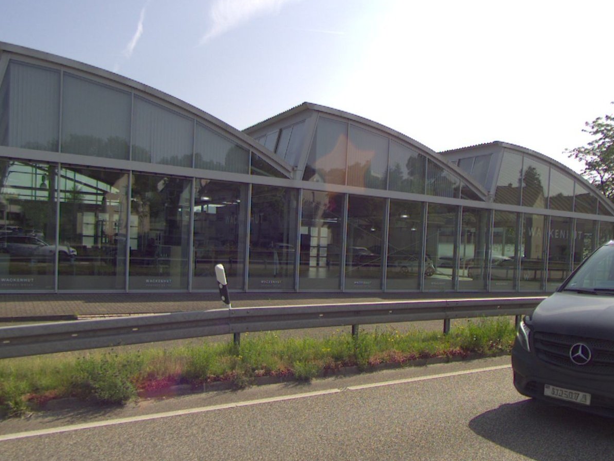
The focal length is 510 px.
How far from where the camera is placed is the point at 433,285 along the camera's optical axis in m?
21.9

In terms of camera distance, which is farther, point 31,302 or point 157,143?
point 157,143

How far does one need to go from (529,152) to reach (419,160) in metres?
6.94

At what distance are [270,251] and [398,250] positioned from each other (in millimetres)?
26910

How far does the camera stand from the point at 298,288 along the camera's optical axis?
1849 cm

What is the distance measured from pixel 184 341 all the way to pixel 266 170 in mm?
13299

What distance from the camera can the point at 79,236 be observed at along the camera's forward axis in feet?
109

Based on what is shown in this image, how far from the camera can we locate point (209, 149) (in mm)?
16792

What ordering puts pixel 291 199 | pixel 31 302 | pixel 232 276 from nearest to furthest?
pixel 31 302
pixel 232 276
pixel 291 199

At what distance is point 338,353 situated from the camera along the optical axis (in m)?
6.86

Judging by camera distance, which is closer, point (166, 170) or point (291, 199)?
point (166, 170)

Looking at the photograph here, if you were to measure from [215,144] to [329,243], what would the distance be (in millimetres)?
28025

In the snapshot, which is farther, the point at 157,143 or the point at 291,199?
the point at 291,199

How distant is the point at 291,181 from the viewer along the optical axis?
18080 millimetres

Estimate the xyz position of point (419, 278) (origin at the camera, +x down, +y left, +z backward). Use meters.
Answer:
(1.90, -4.62, -21.33)

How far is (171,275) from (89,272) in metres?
2.57

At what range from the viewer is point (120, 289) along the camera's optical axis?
15182 mm

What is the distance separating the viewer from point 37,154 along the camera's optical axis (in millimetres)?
13859

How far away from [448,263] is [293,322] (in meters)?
16.8

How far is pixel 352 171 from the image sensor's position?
19.9 m

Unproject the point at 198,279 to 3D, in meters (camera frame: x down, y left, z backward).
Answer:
(1.58, 3.63, -16.70)

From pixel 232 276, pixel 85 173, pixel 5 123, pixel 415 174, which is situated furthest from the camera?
pixel 85 173

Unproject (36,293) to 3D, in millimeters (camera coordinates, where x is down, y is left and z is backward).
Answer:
(1634, 7388, -13415)
